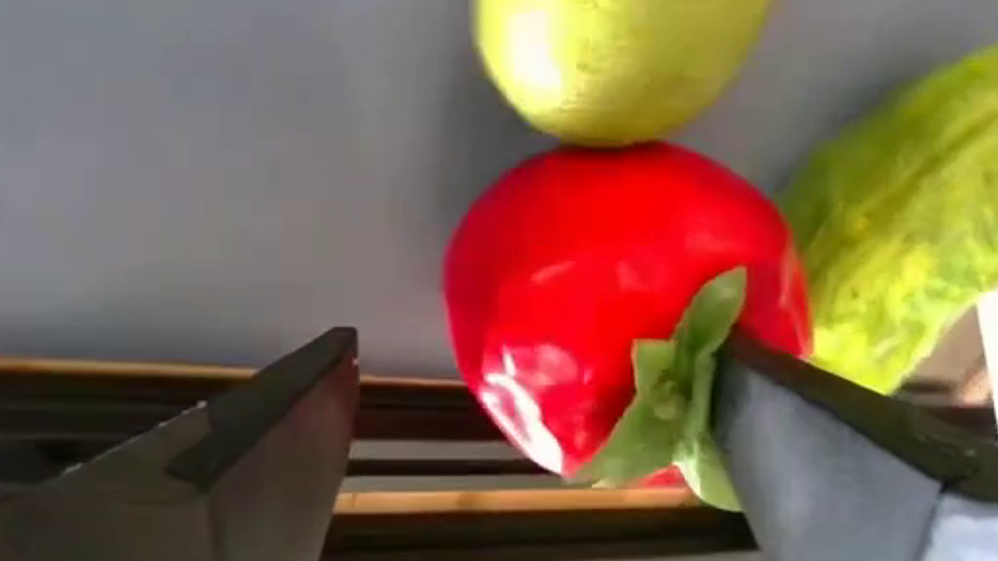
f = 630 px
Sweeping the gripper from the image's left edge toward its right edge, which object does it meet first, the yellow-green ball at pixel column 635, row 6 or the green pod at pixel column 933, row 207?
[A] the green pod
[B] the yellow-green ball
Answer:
B
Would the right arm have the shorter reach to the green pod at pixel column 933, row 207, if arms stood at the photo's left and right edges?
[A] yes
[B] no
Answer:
A
